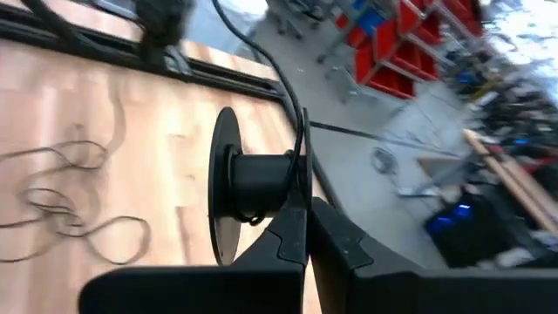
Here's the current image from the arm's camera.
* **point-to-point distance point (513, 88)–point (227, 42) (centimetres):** 436
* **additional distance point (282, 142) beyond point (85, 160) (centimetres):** 30
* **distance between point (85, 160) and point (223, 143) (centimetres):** 39
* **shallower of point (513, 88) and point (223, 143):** point (223, 143)
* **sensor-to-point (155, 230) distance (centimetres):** 41
